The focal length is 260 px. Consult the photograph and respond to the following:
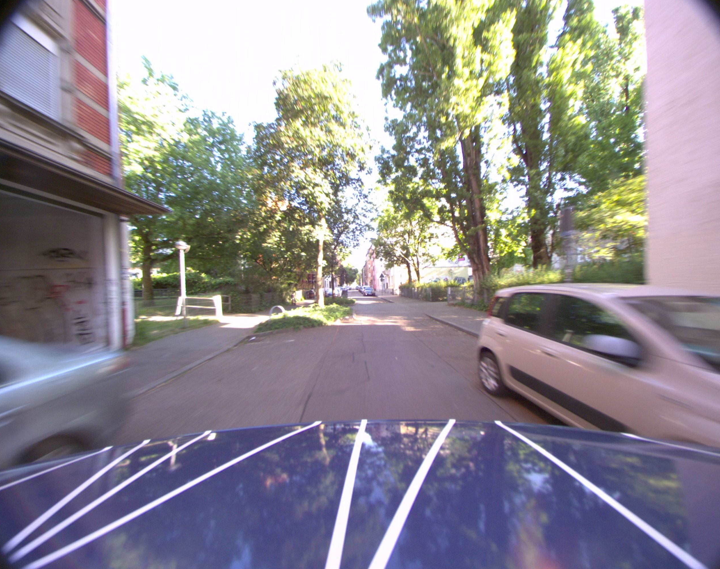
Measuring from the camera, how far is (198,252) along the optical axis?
1805 centimetres

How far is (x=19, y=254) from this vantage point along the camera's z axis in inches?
247

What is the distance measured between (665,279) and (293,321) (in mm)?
10129

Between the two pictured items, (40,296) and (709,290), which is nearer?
(709,290)

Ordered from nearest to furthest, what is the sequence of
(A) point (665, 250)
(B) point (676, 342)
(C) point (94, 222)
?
1. (B) point (676, 342)
2. (A) point (665, 250)
3. (C) point (94, 222)

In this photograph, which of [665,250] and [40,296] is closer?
[665,250]

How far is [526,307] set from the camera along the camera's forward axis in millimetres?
2955

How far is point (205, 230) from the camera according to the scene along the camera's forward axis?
16.5 metres

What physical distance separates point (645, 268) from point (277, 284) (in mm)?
24509

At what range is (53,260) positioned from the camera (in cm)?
626

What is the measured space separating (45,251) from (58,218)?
32.9 inches

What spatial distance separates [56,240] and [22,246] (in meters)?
0.78

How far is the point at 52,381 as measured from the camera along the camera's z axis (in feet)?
6.47

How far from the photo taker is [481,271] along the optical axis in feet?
48.5

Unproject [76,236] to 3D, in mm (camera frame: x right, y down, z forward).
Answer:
(-6657, -1107, 6275)

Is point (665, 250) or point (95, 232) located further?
point (95, 232)

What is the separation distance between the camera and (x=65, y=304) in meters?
6.31

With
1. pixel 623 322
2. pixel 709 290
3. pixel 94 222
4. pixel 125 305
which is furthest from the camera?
pixel 125 305

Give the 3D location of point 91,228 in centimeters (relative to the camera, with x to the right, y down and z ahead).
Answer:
(-624, -129, 621)

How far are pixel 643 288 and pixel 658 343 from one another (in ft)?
13.6

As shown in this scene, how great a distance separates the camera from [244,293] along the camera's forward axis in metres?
17.0

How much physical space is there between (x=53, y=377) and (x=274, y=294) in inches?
722

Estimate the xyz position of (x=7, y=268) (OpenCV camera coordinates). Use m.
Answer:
(-8.24, -0.36, 6.25)
